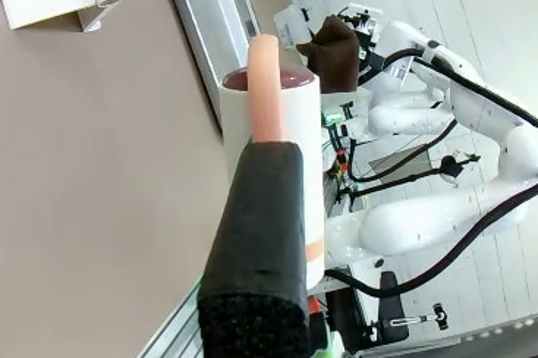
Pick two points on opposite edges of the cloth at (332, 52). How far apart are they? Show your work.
Physical size ≈ 13.1 cm
Edges: (319, 30), (354, 90)
Size in pixels = √((354 − 319)² + (90 − 30)²) = 69 px
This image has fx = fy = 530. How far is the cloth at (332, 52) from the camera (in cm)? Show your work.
Depth = focal length × physical size / size in pixels = 530 × 13.1 / 69 = 100.6 cm
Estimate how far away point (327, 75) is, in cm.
96.9
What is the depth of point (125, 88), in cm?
62.7
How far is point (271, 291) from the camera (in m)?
0.090
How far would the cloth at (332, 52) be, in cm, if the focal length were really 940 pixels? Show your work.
Depth = focal length × physical size / size in pixels = 940 × 13.1 / 69 = 178.5 cm
